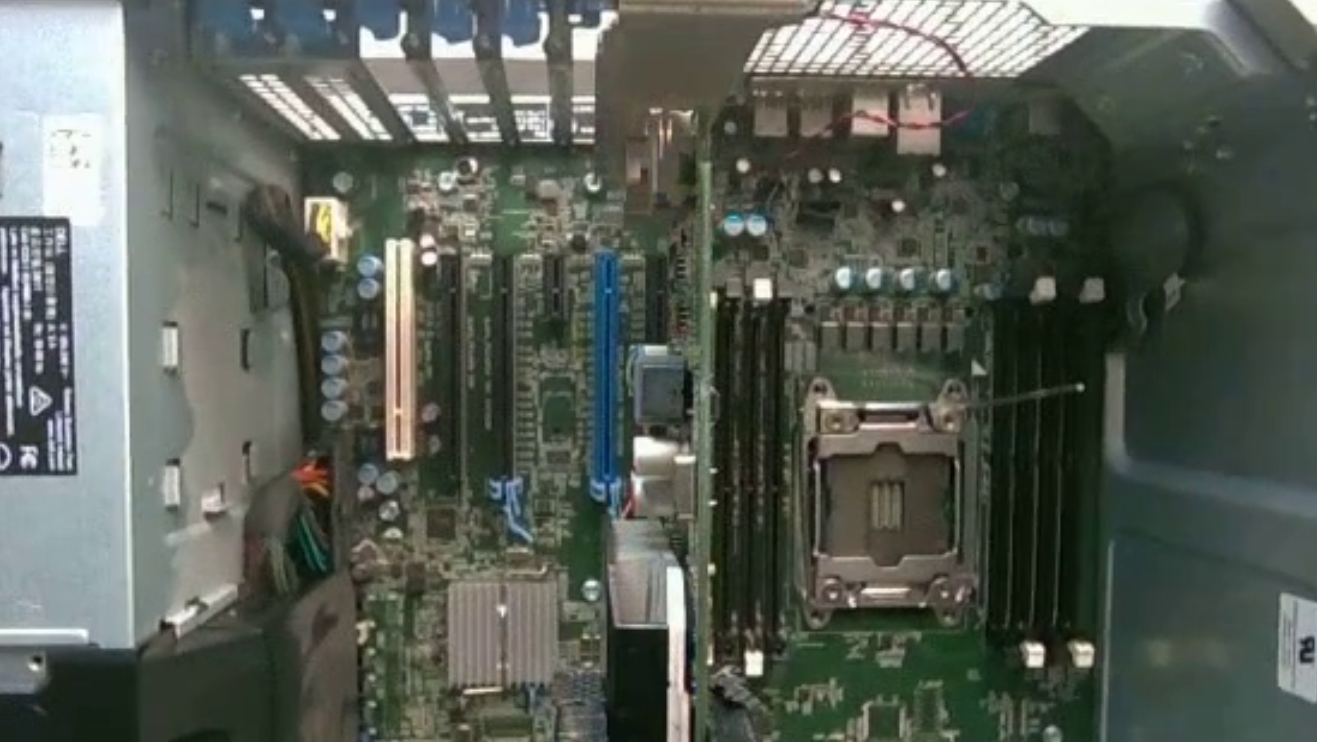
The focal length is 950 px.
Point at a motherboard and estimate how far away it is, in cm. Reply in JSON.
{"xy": [879, 301], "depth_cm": 38.5}
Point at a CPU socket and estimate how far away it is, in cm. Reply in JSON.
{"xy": [883, 483], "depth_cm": 38.7}
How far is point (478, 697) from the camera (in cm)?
38.6
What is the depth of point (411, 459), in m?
0.371
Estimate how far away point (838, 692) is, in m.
0.392
